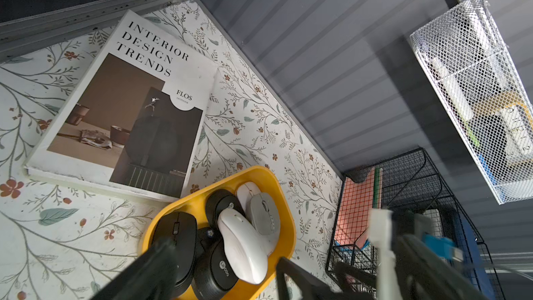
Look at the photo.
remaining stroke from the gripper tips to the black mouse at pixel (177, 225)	16.3 cm
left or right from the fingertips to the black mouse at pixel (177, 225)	Left
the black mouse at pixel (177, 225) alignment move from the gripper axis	Left by 15.2 cm; down by 18.5 cm
